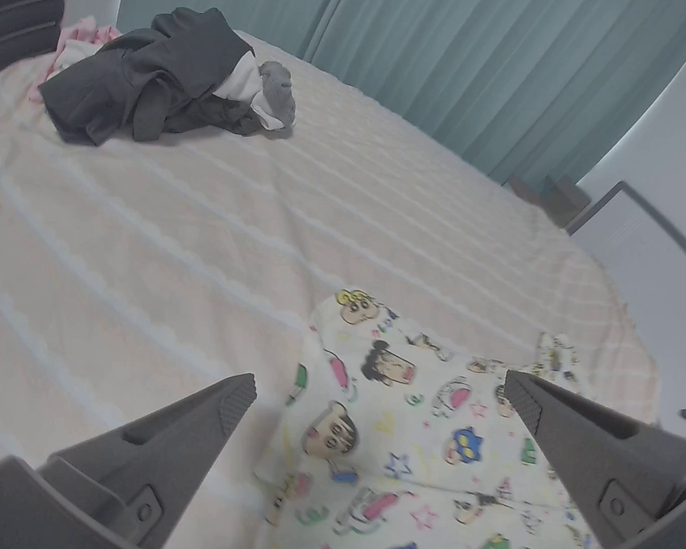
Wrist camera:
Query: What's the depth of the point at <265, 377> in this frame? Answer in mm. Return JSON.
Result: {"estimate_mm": 222}
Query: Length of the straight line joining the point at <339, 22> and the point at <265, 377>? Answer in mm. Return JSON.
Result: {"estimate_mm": 1521}
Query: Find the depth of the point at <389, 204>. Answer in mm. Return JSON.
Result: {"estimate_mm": 491}
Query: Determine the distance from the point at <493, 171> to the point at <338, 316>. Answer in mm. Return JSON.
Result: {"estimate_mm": 1548}
